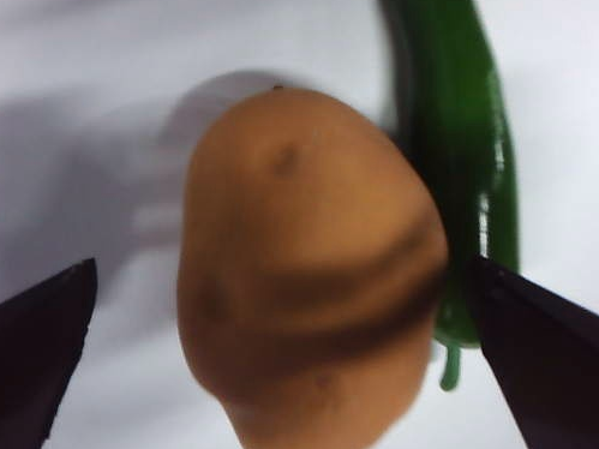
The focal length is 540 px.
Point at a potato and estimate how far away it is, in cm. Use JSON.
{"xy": [310, 274], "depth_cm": 11.4}
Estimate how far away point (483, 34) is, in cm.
14.6
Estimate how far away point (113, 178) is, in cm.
17.1
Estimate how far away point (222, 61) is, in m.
0.17
